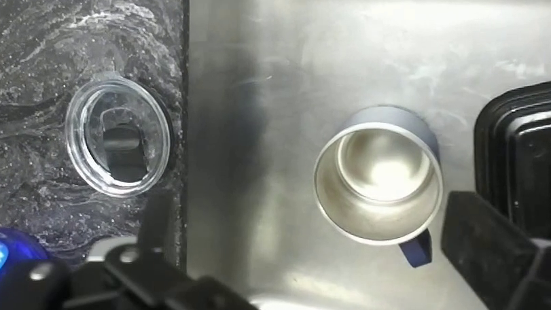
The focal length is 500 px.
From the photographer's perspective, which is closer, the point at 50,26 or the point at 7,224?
the point at 50,26

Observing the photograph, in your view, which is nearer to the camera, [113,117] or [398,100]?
[113,117]

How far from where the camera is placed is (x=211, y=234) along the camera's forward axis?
1.469ft

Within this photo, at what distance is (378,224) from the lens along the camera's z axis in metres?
0.412

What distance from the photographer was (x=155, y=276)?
0.345 feet

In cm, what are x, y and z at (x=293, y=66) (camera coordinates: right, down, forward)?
(1.6, -8.2, 46.5)

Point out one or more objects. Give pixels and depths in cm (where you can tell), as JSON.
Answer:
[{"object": "dark blue steel cup", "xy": [376, 219], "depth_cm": 41.9}, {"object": "clear round lid", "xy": [122, 139]}]

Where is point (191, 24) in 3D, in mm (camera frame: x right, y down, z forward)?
(-60, -93, 349)

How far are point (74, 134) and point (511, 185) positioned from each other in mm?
341

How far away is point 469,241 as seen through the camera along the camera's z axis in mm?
153

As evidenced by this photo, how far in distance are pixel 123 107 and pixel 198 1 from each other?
0.096 meters

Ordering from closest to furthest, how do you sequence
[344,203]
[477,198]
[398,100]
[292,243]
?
1. [477,198]
2. [344,203]
3. [398,100]
4. [292,243]

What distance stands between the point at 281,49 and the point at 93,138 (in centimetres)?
18.9

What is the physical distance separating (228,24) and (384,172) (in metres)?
0.189

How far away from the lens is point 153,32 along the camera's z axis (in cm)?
34.3

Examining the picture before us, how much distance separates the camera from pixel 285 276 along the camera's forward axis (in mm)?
519

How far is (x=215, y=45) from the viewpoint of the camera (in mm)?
399

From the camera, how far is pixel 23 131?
403 mm
